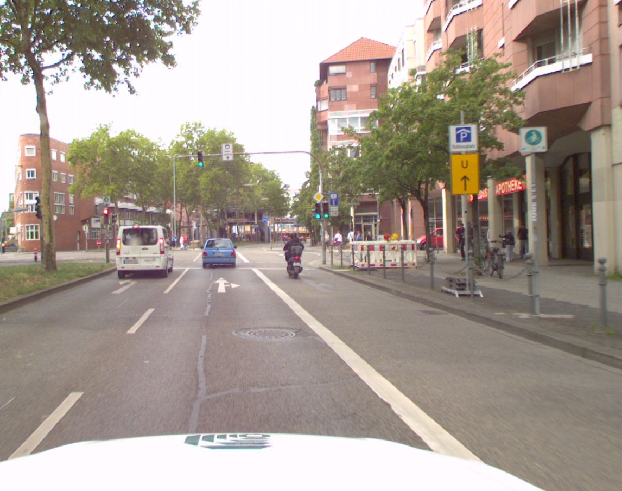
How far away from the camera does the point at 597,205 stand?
55.1ft

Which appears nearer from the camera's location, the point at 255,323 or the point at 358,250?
the point at 255,323

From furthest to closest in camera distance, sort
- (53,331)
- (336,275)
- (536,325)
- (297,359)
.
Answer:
(336,275)
(536,325)
(53,331)
(297,359)

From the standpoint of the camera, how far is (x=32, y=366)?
5.89 metres

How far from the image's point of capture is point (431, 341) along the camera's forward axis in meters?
7.90

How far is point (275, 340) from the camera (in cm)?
778

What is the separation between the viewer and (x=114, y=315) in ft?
32.3

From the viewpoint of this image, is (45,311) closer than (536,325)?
No

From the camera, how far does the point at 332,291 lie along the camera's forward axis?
14571 millimetres

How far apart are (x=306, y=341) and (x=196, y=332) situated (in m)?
1.77

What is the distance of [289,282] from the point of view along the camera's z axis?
55.9 ft

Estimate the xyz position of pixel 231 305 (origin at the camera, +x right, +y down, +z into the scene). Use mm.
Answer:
(-1823, 1297, 11495)

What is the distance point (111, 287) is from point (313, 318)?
794cm

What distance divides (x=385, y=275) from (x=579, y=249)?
11.0m

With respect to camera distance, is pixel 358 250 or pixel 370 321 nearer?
pixel 370 321

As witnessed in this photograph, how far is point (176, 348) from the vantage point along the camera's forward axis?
713 centimetres

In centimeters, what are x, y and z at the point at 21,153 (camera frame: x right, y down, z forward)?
(-4346, -1359, 7224)

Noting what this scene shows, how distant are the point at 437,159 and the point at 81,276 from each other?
12.9 meters

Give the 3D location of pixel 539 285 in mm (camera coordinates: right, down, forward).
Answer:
(5456, 961, 14242)

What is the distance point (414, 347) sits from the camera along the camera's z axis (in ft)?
24.6

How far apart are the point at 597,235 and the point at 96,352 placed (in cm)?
1497

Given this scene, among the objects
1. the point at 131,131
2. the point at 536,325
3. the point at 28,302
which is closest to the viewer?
the point at 536,325

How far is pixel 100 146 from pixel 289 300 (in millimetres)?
58112
